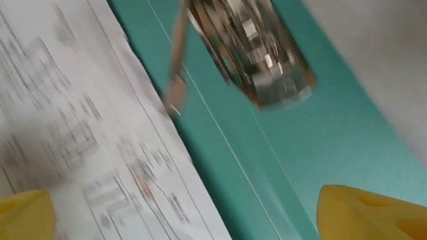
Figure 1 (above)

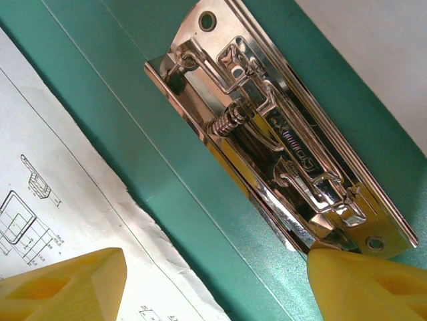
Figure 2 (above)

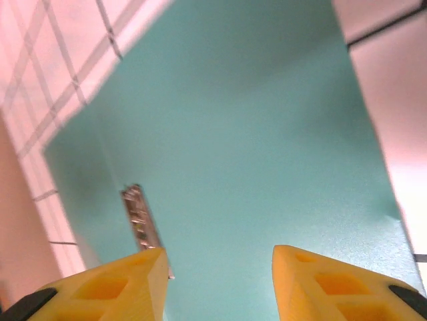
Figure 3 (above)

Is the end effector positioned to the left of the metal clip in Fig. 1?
yes

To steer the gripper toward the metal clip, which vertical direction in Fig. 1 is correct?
up

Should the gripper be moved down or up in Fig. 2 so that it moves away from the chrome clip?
down

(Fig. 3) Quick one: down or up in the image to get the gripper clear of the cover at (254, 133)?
down

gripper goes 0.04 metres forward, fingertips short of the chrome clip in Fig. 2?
no

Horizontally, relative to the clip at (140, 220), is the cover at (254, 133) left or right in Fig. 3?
right

